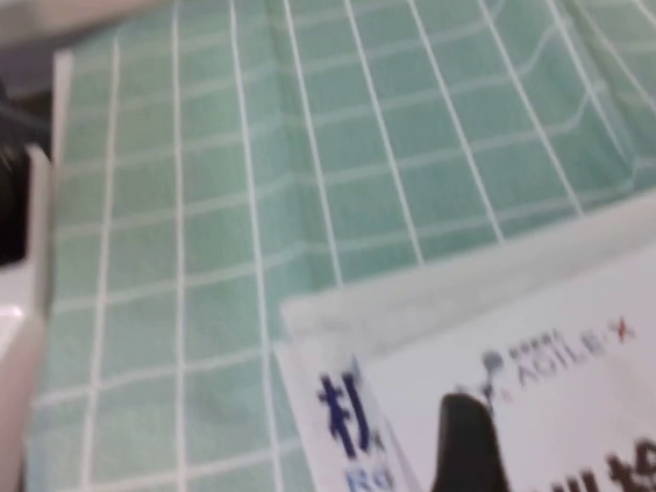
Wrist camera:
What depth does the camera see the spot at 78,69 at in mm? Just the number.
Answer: 474
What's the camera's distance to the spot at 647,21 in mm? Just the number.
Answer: 407
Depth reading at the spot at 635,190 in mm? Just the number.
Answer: 340
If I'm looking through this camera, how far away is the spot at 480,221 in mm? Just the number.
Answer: 343
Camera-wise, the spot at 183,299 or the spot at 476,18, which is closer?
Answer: spot at 183,299
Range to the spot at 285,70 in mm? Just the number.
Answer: 438
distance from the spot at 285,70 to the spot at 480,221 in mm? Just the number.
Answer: 169
